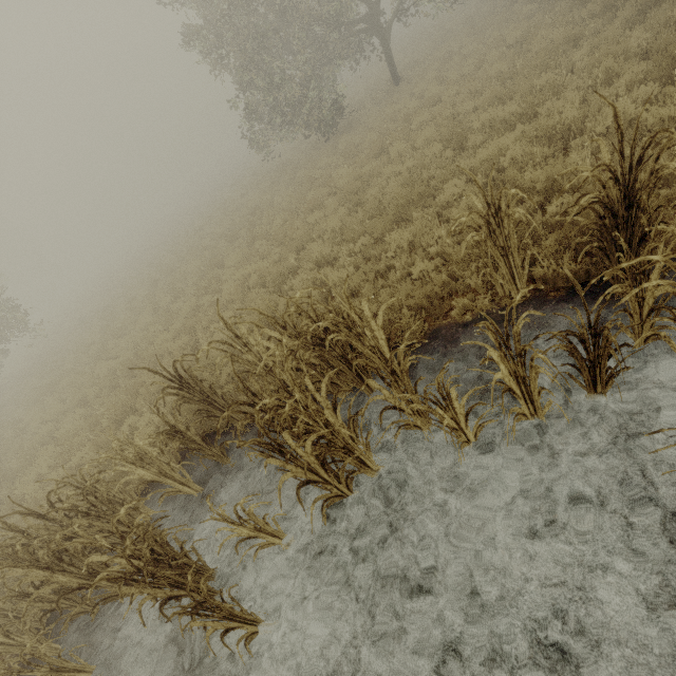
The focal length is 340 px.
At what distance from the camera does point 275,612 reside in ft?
12.1

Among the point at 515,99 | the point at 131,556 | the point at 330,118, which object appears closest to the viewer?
the point at 131,556

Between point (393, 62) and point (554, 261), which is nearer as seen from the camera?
point (554, 261)

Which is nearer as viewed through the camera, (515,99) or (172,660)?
(172,660)

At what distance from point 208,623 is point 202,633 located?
1341 millimetres

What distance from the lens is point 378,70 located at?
2823 centimetres

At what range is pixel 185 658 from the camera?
387 cm

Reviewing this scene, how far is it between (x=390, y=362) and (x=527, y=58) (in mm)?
10961

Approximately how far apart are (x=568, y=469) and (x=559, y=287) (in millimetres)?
2309

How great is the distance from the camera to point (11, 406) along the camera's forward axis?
18.0 metres

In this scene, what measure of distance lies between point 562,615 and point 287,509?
302 cm

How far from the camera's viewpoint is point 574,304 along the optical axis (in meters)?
4.07

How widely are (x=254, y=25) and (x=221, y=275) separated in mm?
11406

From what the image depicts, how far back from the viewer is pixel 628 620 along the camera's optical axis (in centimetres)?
239

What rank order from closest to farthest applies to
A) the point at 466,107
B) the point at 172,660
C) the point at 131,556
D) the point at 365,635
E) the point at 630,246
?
the point at 365,635
the point at 630,246
the point at 131,556
the point at 172,660
the point at 466,107

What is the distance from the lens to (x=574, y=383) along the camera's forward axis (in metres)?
3.55

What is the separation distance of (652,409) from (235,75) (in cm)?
2100

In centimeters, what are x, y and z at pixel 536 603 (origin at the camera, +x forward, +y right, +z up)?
(269, 157, -211)

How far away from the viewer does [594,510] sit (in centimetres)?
286

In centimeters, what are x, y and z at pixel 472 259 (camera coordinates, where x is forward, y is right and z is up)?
(484, 193, 113)

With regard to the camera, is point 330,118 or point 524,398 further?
point 330,118

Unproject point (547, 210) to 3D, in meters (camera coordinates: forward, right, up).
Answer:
(4.96, 3.07, 1.87)

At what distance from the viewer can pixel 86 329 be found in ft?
67.8
